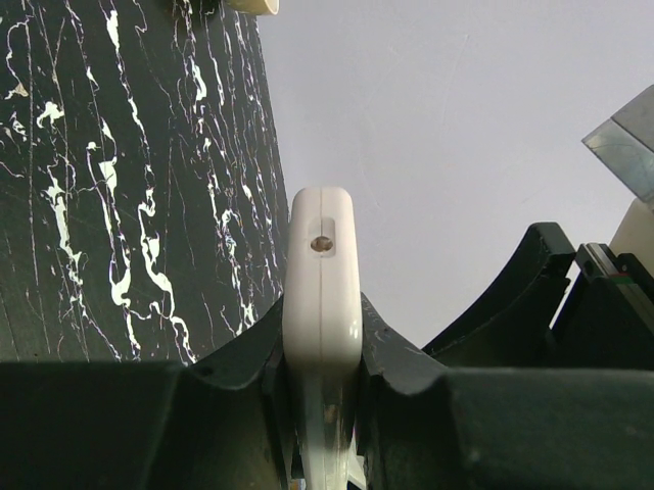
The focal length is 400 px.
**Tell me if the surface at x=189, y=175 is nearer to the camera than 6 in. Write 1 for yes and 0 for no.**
0

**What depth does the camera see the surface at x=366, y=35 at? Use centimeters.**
67 cm

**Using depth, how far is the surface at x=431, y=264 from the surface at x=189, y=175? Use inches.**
20 in

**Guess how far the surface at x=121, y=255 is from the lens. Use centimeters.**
26 cm

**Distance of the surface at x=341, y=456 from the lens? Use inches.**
4 in

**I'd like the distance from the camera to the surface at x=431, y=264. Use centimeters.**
73 cm

